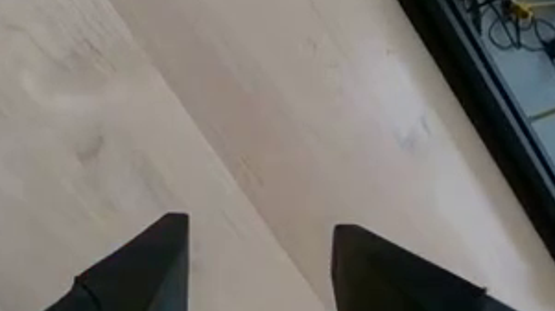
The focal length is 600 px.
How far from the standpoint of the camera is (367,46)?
0.982 ft

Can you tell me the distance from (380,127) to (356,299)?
207 millimetres

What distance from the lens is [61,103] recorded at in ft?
0.611

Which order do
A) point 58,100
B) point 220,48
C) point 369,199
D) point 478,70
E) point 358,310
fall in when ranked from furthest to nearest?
point 478,70, point 369,199, point 220,48, point 58,100, point 358,310

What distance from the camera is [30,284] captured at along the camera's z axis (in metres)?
0.168

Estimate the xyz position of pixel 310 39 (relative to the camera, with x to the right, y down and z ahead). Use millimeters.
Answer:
(14, -53, 274)

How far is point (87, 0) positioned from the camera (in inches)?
7.89

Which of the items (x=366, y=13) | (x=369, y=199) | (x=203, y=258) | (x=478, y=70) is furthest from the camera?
(x=478, y=70)

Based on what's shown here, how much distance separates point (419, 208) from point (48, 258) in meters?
0.185

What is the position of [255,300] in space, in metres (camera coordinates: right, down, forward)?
(-0.009, 0.053, 0.221)

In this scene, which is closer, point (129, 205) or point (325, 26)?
point (129, 205)

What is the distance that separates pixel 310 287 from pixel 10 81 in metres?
0.137

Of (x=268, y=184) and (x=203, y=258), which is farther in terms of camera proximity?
(x=268, y=184)

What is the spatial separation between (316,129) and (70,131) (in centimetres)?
11.2

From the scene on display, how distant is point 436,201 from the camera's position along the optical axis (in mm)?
308

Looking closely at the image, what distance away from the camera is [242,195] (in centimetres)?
22.7

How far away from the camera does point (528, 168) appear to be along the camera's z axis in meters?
0.351

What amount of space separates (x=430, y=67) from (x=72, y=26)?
0.205 meters

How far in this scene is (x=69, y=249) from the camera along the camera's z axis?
0.585 feet

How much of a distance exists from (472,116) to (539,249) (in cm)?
8.8

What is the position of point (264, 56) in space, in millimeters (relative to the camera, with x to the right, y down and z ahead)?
(-6, -42, 252)

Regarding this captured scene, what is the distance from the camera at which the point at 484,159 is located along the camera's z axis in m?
0.347

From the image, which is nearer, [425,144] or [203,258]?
[203,258]
